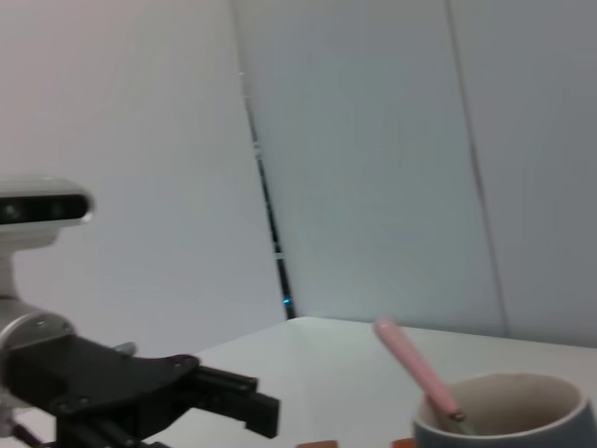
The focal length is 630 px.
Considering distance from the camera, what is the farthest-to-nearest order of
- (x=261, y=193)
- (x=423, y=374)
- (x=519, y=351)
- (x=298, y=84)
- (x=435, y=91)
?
(x=261, y=193) > (x=298, y=84) > (x=435, y=91) > (x=519, y=351) > (x=423, y=374)

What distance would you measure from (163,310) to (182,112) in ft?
0.918

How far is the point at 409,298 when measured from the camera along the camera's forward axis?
30.97 inches

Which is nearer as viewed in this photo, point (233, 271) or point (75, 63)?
point (75, 63)

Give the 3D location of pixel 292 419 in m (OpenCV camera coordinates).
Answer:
(-0.005, 0.173, 0.556)

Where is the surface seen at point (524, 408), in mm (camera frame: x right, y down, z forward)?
(115, 94, 319)

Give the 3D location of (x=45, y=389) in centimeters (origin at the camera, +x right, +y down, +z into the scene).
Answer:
(-12.4, 8.1, 31.3)

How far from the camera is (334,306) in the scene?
913 mm

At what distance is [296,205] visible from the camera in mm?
936

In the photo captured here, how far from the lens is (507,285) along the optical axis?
26.24 inches

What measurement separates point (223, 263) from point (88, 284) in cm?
19.7

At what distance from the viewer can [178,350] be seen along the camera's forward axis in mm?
876

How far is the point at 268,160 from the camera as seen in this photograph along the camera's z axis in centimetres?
96.8

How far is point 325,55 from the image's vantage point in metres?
0.821

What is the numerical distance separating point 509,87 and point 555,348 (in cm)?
25.9

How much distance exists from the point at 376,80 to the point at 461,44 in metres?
0.130

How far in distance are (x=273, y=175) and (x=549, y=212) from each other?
0.459 metres

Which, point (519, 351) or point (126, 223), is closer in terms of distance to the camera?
point (519, 351)

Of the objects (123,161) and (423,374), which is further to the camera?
(123,161)

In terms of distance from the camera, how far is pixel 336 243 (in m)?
0.879

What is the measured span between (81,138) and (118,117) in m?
0.059

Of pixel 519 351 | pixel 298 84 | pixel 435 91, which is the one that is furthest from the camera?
pixel 298 84

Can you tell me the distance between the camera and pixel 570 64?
56.3 centimetres
